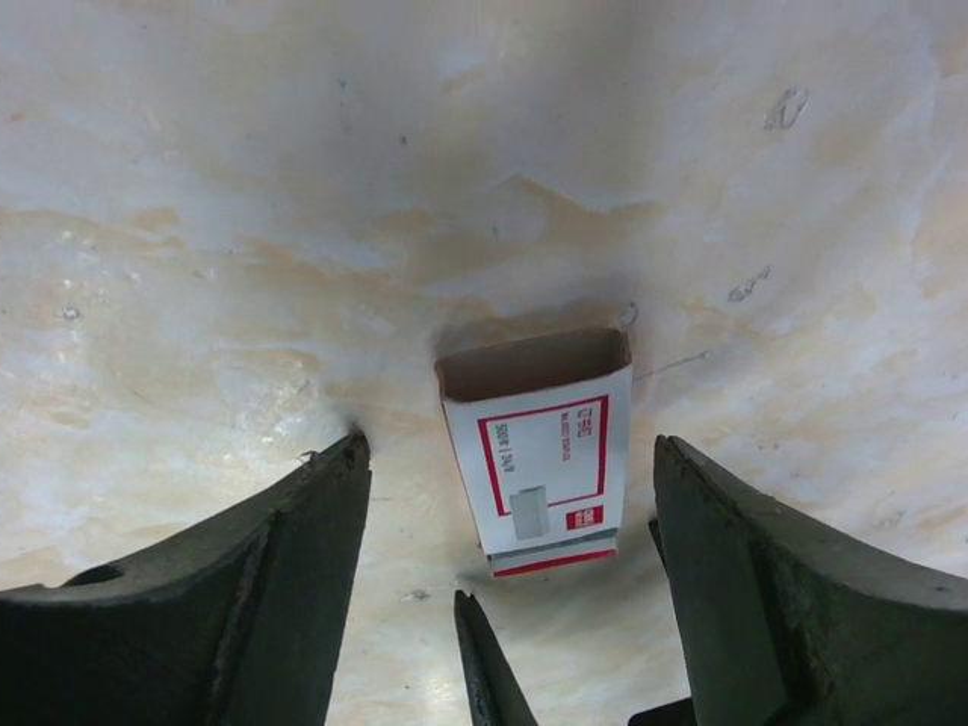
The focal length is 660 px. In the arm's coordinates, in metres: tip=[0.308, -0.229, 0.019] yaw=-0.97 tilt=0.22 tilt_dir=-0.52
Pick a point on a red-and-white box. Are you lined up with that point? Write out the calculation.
Red-and-white box: pixel (536, 394)
Where the gripper would land: (508, 447)
Offset right in the image ≈ 0.004 m
Offset up in the image ≈ 0.022 m
Image right, in the arm's axes = (cos(yaw), sin(yaw)) = (cos(-0.97), sin(-0.97)) = (0.565, -0.825)
Image up, in the arm's axes = (-sin(yaw), cos(yaw)) = (0.825, 0.565)
Move = offset right · image right + offset up · image up = 0.004 · (0.565, -0.825) + 0.022 · (0.825, 0.565) = (0.020, 0.009) m
New position = tip + move = (0.308, -0.229) + (0.020, 0.009) = (0.328, -0.220) m
Length of the move = √(0.020² + 0.009²) = 0.022 m
Lined up (within 0.02 m)? 0.022 ≥ 0.02, so no
